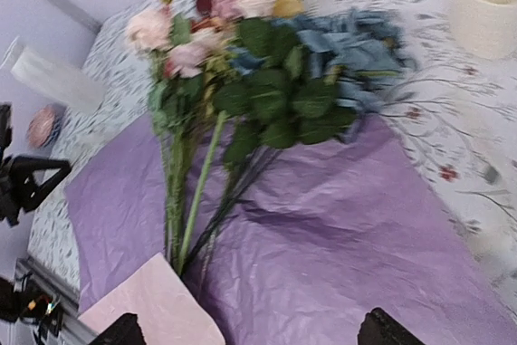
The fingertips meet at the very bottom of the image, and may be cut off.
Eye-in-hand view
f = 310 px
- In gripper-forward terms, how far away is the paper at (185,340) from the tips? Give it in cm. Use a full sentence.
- The remaining forward travel before the fingers are even with the paper at (185,340) is 15.3 cm.
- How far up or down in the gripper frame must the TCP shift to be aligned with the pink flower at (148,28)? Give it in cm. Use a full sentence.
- The gripper's vertical error to the pink flower at (148,28), expressed in its own frame, is 10.3 cm up.
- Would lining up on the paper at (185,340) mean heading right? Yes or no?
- No.
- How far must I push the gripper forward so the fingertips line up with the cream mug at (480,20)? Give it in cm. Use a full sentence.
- Depth-wise, along the approach, the cream mug at (480,20) lies in front of the fingers by 20.3 cm.
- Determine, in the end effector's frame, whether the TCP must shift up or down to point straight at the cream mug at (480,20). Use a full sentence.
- In gripper coordinates, the vertical direction toward the cream mug at (480,20) is up.
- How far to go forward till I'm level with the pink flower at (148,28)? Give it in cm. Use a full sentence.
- Along where the gripper points, the separation between its tips and the pink flower at (148,28) is 33.5 cm.
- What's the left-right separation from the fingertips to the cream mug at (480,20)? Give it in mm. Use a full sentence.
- Measured sideways from the fingers, the position of the cream mug at (480,20) is 233 mm to the right.
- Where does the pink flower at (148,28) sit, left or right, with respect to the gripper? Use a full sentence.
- In this image, the pink flower at (148,28) sits on the gripper's left.
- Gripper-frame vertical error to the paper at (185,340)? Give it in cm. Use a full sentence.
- For the arm to point straight at the paper at (185,340), its up/down shift in the gripper frame is 24.2 cm down.
